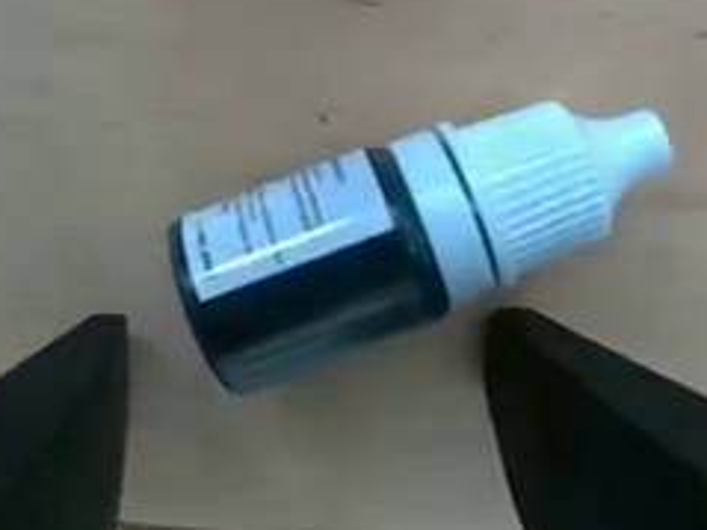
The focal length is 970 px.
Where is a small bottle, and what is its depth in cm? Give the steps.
Pixel: (377, 238)
Edges: (188, 313), (664, 133)
Apparent size = √((664 − 188)² + (313 − 133)²) = 509 px
Actual size ≈ 4.8 cm
Depth = focal length × actual size ÷ apparent size = 970 × 4.8 ÷ 509 = 9.1 cm
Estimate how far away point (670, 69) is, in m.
0.09
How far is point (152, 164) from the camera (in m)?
0.10
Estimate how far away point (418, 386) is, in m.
0.10
